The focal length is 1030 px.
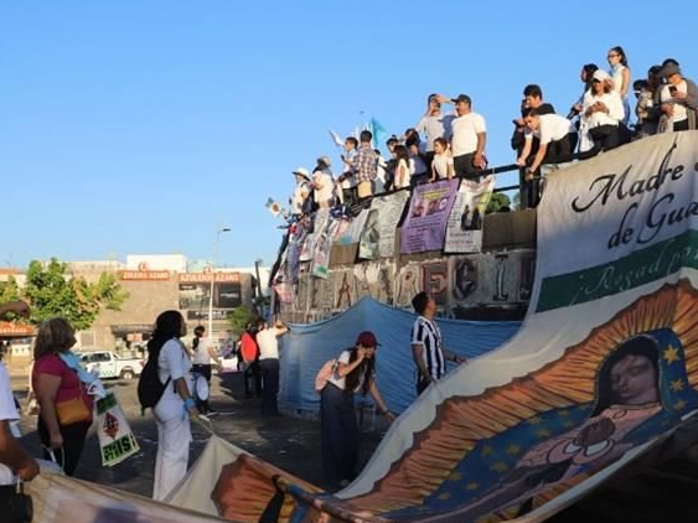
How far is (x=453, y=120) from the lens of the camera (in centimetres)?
1563

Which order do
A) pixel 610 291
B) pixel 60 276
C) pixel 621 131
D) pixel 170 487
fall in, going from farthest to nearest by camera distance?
1. pixel 60 276
2. pixel 621 131
3. pixel 610 291
4. pixel 170 487

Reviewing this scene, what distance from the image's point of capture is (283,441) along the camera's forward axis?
14.4 metres

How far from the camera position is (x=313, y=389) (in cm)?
1764

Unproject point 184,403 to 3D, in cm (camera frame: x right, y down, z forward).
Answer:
(-132, 114, 832)

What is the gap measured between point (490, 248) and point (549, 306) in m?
2.88

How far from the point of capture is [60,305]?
60442 mm

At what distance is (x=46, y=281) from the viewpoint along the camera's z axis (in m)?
60.9

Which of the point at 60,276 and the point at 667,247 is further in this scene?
the point at 60,276

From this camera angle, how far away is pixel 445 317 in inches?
538

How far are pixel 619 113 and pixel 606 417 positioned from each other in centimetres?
604

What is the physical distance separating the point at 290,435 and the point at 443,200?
414cm

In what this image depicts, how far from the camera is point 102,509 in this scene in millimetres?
4948

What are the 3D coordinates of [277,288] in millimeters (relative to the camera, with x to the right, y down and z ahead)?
(-1611, 603, 23303)

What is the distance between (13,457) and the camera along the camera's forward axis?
417 cm

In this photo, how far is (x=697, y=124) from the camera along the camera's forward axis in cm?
1180

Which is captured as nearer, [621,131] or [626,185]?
[626,185]

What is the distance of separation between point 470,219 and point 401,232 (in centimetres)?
190

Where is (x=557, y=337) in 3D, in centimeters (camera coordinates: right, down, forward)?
(198, 73, 968)

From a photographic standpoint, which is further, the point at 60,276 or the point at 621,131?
the point at 60,276

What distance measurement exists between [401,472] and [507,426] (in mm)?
1028

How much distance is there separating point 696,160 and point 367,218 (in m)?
8.01

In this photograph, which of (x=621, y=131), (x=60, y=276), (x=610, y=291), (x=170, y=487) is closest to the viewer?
(x=170, y=487)
